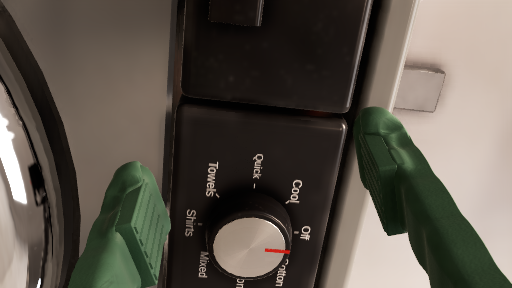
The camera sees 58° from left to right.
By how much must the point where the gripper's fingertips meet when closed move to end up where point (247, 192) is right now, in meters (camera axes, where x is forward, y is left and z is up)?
(0.094, 0.006, -0.017)

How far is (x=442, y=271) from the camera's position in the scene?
0.10m

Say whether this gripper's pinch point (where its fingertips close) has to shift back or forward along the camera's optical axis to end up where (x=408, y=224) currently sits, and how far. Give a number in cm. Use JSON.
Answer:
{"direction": "back", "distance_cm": 4.8}

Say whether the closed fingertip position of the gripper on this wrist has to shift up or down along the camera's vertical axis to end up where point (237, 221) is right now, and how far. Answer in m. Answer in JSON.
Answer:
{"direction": "down", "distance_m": 0.031}

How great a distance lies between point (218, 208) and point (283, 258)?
0.157ft

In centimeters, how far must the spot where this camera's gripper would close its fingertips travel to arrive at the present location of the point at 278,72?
8.5

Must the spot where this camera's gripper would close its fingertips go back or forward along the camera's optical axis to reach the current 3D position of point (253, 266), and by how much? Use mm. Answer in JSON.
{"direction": "forward", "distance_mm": 92}

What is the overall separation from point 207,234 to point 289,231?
0.05m

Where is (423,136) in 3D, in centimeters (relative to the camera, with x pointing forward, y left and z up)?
(91.3, -33.3, 1.5)

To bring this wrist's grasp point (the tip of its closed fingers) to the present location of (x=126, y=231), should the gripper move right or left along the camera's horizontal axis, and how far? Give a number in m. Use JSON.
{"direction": "left", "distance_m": 0.041}

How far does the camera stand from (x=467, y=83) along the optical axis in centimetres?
87.2

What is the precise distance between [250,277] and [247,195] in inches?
1.95

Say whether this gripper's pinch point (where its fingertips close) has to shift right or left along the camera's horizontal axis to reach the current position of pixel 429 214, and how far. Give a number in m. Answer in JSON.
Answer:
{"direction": "right", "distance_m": 0.043}

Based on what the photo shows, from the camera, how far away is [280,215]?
263 mm

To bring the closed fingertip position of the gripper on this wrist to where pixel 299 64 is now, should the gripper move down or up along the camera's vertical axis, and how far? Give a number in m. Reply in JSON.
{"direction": "up", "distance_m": 0.054}

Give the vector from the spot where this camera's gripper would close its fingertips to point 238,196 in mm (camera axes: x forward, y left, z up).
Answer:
(91, 11, -19)

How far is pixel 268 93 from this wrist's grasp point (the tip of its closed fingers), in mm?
83

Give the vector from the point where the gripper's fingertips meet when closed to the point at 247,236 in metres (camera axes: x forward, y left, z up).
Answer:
(0.084, 0.006, -0.040)

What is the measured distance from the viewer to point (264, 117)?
255mm

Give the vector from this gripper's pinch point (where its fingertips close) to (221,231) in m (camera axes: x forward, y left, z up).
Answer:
(0.082, 0.020, -0.037)
